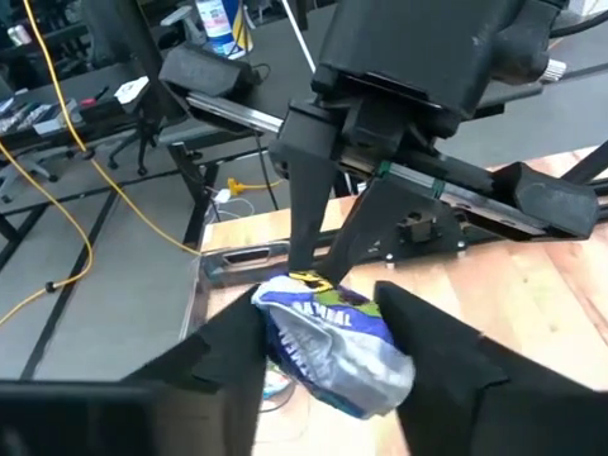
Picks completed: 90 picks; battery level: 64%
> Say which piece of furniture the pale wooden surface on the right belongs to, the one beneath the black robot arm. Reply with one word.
Table
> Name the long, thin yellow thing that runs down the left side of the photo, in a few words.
A yellow cable
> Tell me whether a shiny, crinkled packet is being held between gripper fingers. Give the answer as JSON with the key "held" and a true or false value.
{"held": true}
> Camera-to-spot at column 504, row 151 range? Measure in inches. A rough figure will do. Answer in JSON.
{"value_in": 85}
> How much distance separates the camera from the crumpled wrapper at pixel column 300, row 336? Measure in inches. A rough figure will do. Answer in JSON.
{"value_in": 3}
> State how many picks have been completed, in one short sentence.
90 picks have been completed.
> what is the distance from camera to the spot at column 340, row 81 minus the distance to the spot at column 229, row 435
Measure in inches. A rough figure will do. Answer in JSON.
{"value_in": 4}
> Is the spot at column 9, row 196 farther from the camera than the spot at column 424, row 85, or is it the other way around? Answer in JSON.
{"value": "spot at column 9, row 196"}
